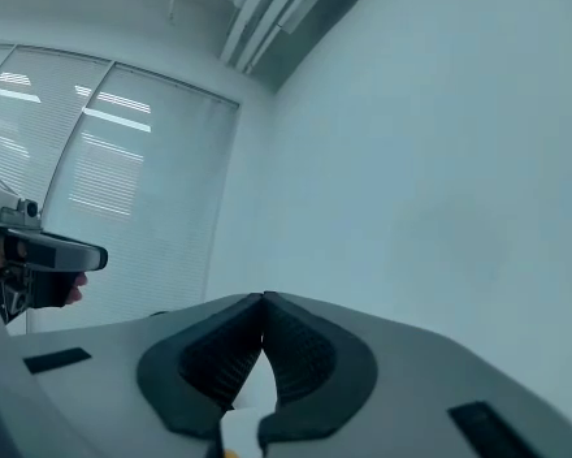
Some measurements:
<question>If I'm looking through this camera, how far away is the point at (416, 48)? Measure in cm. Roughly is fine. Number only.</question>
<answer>50</answer>
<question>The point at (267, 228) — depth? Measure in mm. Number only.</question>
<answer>1293</answer>
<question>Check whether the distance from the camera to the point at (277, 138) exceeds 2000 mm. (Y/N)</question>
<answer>N</answer>
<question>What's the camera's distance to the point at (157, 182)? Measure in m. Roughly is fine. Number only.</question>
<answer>1.15</answer>
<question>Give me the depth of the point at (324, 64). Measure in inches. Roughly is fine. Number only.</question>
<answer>41</answer>
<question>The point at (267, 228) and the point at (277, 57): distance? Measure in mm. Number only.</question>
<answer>2024</answer>
